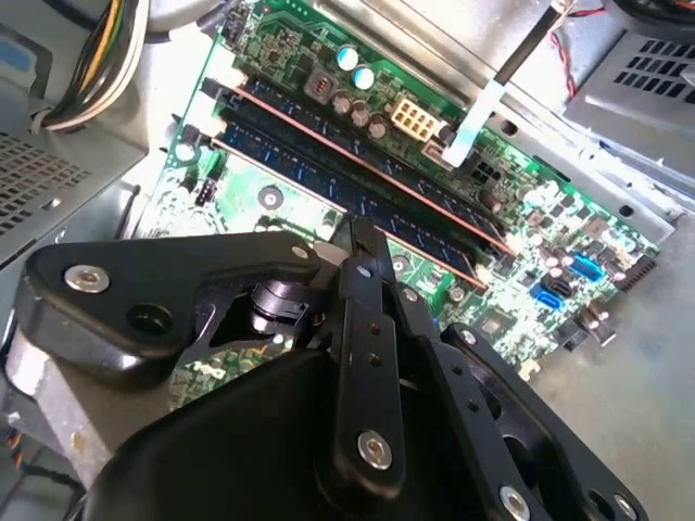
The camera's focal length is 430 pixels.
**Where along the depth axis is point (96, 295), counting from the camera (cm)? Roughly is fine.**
7 cm

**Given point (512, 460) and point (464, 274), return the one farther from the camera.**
point (464, 274)

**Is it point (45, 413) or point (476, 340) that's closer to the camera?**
point (45, 413)

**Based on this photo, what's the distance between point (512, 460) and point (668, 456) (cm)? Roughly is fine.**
17 cm

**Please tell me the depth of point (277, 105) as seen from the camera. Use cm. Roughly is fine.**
16 cm

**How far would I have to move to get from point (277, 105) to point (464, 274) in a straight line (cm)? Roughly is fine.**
11 cm

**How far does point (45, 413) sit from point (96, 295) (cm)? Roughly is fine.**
2 cm

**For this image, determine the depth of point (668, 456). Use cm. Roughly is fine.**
19 cm

